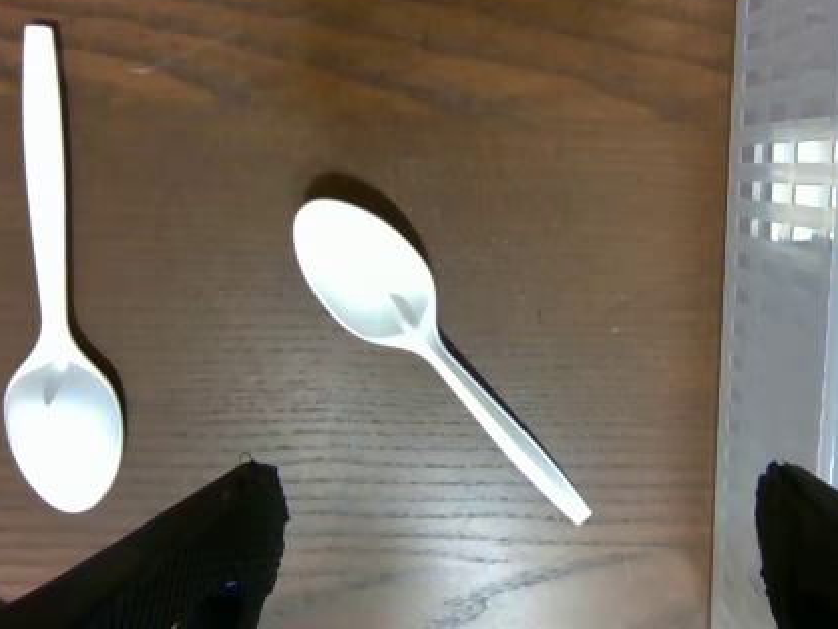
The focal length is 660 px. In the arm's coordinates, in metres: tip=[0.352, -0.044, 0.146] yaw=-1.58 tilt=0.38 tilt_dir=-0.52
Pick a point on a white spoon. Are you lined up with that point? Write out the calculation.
White spoon: at (368, 274)
Spot straight below the gripper: (432, 311)
Offset right in the image: about -0.022 m
Offset up in the image: about 0.014 m
Image right, in the arm's axes = (cos(yaw), sin(yaw)) = (cos(-1.58), sin(-1.58)) = (-0.009, -1.000)
Image up, in the arm's axes = (-sin(yaw), cos(yaw)) = (1.000, -0.009)
Move = offset right * image right + offset up * image up = -0.022 * (-0.009, -1.000) + 0.014 * (1.000, -0.009) = (0.014, 0.022) m
Goal = tip + move = (0.352, -0.044) + (0.014, 0.022) = (0.366, -0.022) m
Distance to move = sqrt(0.014^2 + 0.022^2) = 0.026 m
Lined up (within 0.02 m)? 0.026 >= 0.02, so no
